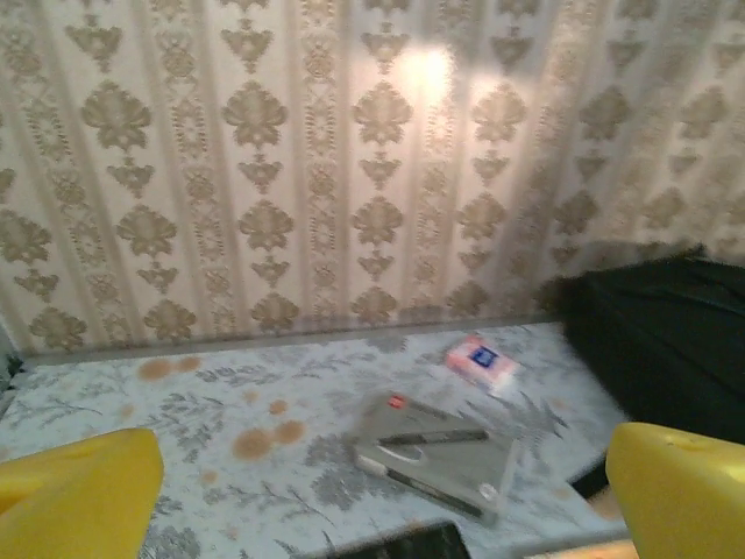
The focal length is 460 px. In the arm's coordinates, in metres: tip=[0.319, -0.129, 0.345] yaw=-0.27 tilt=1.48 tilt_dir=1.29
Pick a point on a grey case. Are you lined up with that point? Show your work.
Grey case: pixel (467, 474)
Where the gripper would land if it went straight down: below the image
Gap right in the image ≈ 0.097 m
Gap up in the image ≈ 0.209 m
Image right, in the arm's axes = (cos(yaw), sin(yaw)) = (cos(-0.27), sin(-0.27)) = (0.964, -0.267)
Image up, in the arm's axes = (-sin(yaw), cos(yaw)) = (0.267, 0.964)
Move = gap right × image right + gap up × image up = 0.097 × (0.964, -0.267) + 0.209 × (0.267, 0.964) = (0.149, 0.176) m
New position = tip + move = (0.319, -0.129) + (0.149, 0.176) = (0.468, 0.047) m
Distance to move = √(0.149² + 0.176²) = 0.231 m
Lined up (within 0.02 m)? 0.231 ≥ 0.02, so no
